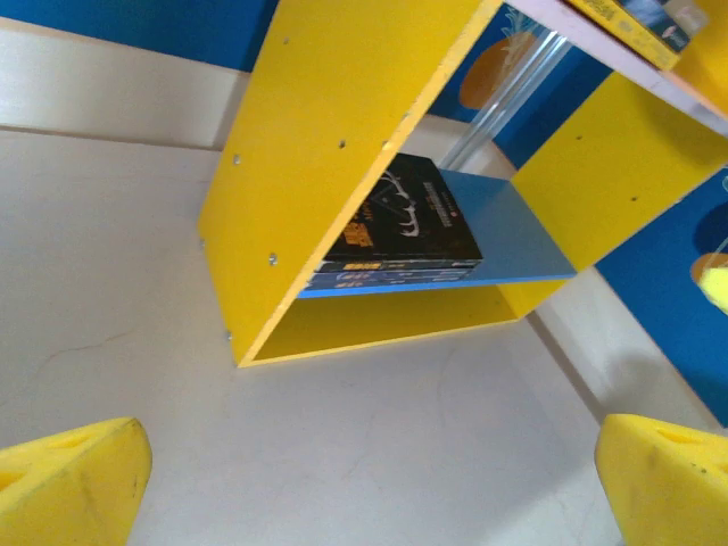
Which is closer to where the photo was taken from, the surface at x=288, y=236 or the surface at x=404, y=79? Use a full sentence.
Between the surface at x=404, y=79 and the surface at x=288, y=236, the nearer to the camera turns out to be the surface at x=404, y=79.
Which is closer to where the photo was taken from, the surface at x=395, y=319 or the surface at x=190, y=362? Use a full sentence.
Looking at the surface at x=395, y=319 and the surface at x=190, y=362, the camera sits closer to the surface at x=190, y=362.
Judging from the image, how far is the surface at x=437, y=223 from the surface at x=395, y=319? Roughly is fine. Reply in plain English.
Straight-line distance, the surface at x=437, y=223 to the surface at x=395, y=319: 0.19 meters.
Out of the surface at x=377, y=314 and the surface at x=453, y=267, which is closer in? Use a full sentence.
In this photo, of the surface at x=377, y=314 and the surface at x=453, y=267, the one closer to the camera is the surface at x=453, y=267.
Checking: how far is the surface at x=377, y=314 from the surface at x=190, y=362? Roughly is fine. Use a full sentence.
In the real scene, the surface at x=377, y=314 and the surface at x=190, y=362 are separated by 0.25 meters, point to point.
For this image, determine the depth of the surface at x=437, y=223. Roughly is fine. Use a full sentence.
The camera is separated from the surface at x=437, y=223 by 0.47 meters.
